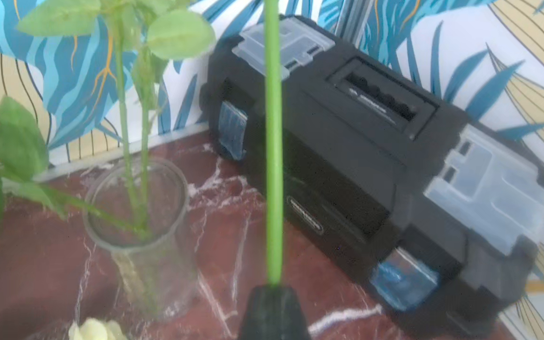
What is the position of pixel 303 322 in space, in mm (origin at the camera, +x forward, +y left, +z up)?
(84, -8, -34)

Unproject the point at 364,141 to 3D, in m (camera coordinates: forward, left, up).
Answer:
(0.348, -0.100, 0.030)

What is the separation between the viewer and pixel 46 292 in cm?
40.1

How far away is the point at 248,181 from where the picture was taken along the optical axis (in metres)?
0.510

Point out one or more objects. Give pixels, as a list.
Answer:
- clear glass cylinder vase (130, 217)

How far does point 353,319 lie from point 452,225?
0.188 meters

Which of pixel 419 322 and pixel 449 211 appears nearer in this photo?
pixel 449 211

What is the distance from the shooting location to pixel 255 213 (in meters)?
0.491

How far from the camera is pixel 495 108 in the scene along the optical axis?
1.379 feet

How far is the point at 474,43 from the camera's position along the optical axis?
41.2cm

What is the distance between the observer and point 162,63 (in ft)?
0.812

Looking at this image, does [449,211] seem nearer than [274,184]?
No

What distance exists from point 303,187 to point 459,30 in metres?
0.296

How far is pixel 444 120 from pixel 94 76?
461 millimetres

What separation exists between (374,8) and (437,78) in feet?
0.528

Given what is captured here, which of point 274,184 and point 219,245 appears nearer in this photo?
point 274,184

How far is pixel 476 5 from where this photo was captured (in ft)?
1.284

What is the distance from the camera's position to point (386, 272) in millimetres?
346
